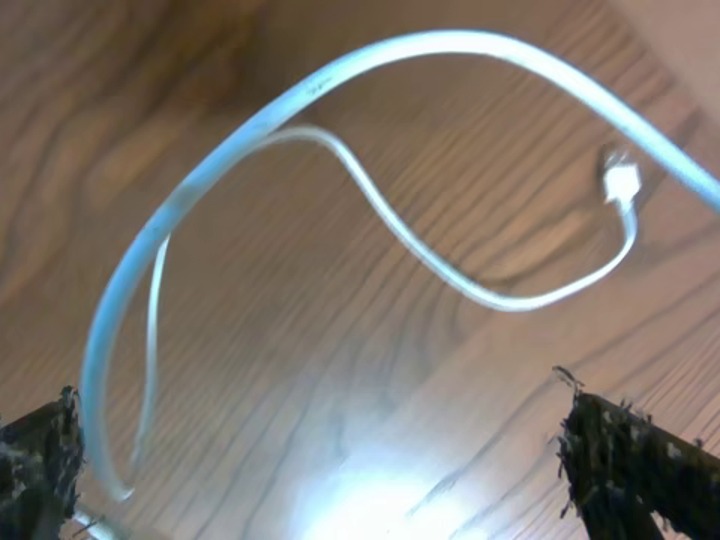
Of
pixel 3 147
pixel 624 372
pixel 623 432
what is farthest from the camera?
pixel 624 372

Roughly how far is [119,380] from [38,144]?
0.409 feet

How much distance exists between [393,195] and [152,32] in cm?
14.8

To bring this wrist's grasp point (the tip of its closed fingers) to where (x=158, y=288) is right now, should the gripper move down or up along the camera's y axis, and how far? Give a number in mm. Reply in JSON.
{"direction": "up", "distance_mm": 25}

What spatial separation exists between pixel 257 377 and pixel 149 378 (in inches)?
2.15

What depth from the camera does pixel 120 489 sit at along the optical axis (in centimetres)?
23.6

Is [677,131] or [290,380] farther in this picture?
[677,131]

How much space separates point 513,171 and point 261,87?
14.1 cm

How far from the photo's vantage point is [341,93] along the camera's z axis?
253 millimetres

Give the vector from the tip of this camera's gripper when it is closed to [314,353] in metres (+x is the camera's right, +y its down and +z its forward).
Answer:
(-0.014, 0.009, 0.159)

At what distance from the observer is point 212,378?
244 mm

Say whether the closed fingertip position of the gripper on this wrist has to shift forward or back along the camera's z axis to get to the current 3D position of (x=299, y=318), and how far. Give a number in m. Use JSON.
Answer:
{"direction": "forward", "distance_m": 0.157}

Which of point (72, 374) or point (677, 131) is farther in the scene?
point (677, 131)

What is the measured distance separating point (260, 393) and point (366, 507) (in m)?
0.084

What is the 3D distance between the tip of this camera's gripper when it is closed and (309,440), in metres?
0.169

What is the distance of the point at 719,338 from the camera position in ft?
0.972

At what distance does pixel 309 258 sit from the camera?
252mm

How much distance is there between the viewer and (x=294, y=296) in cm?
25.1

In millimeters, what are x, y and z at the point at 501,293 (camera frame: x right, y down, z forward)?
(76, 13, 271)

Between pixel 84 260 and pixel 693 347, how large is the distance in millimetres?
335

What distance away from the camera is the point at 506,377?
10.76 inches

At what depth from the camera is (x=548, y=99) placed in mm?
274

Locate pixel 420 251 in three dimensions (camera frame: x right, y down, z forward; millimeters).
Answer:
(31, -10, 263)

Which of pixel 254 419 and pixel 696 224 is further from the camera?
pixel 696 224

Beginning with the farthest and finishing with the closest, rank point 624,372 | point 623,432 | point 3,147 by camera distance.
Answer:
point 624,372, point 3,147, point 623,432

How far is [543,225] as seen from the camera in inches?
10.83

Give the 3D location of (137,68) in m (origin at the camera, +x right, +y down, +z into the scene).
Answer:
(-0.112, -0.102, 0.233)
